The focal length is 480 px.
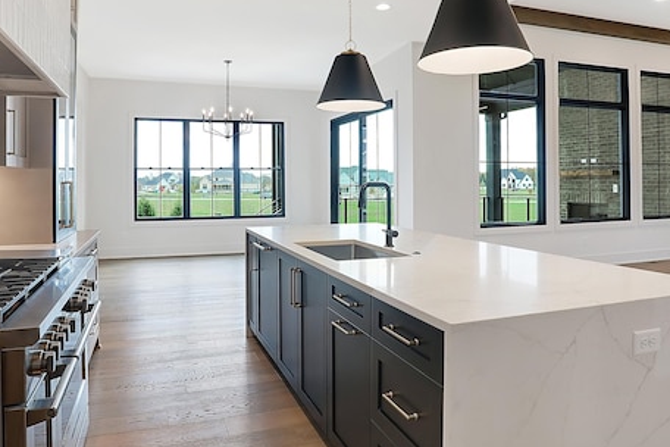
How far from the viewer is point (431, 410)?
1.43 m

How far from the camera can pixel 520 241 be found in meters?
6.66

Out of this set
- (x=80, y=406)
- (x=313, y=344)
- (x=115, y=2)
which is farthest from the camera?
(x=115, y=2)

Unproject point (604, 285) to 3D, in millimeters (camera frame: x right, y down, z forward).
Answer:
(953, 216, 1781)

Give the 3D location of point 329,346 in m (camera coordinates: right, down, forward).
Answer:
(-0.03, 0.54, 2.17)

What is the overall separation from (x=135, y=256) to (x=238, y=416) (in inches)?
236

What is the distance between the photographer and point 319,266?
220 cm

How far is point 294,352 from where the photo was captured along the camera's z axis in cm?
271

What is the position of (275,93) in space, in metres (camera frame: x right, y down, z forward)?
(-1.11, -2.42, 8.64)

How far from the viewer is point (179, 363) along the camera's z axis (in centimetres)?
332

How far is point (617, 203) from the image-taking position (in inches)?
291

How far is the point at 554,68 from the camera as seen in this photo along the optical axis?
21.8 feet

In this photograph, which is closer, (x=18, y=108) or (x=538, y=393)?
(x=538, y=393)

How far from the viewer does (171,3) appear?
455 centimetres

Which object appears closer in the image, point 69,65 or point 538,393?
point 538,393

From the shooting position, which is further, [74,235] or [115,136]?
[115,136]

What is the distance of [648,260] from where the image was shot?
24.8 feet

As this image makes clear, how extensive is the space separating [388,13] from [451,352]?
455 centimetres

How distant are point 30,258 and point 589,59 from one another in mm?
7381

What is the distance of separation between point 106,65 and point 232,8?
3149 millimetres

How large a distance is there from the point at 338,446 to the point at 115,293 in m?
4.07

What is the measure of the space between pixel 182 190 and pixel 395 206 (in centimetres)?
388

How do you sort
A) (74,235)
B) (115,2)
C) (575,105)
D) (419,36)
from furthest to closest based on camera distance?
(575,105) → (419,36) → (115,2) → (74,235)
